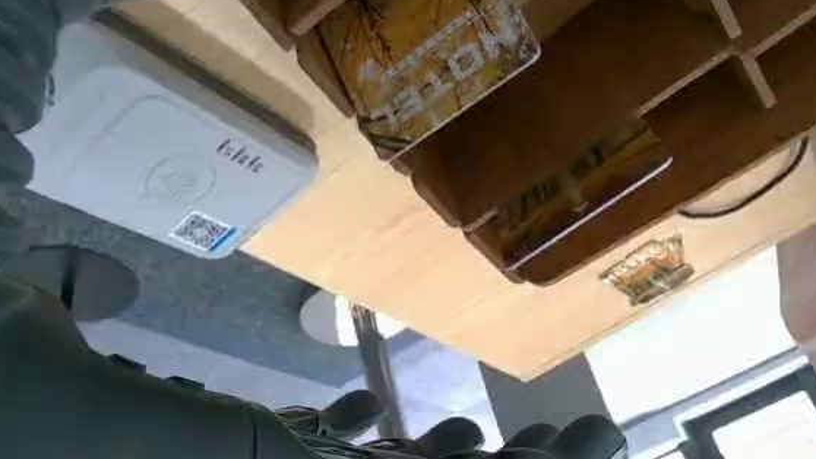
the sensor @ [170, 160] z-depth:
0.27 m
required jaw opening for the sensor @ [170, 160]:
0.11 m
